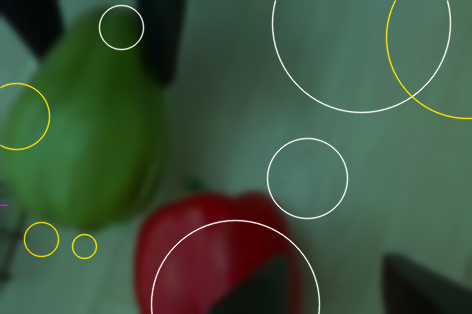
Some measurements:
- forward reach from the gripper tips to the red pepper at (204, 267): 57mm
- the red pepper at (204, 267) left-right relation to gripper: left
